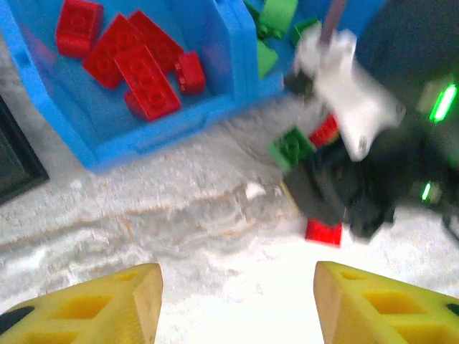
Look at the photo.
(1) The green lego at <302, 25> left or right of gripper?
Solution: right
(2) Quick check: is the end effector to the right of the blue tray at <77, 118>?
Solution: yes
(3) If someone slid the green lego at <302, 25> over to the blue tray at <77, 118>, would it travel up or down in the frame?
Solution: down
